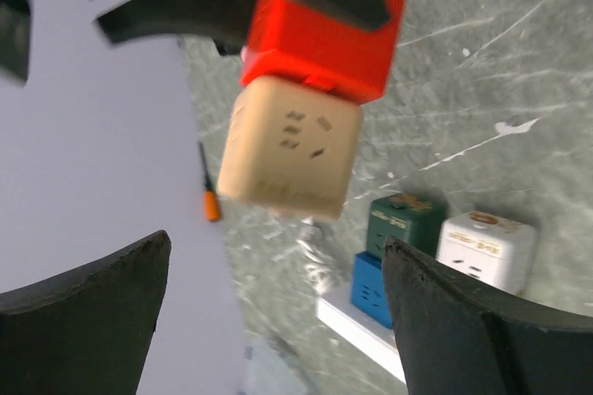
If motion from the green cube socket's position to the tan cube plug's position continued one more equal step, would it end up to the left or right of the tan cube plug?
left
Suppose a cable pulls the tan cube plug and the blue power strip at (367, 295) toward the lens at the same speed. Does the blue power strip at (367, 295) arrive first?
no
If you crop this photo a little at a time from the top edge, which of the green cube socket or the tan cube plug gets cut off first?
the tan cube plug
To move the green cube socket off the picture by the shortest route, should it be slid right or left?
right
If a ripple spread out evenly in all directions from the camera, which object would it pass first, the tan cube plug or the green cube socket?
the tan cube plug
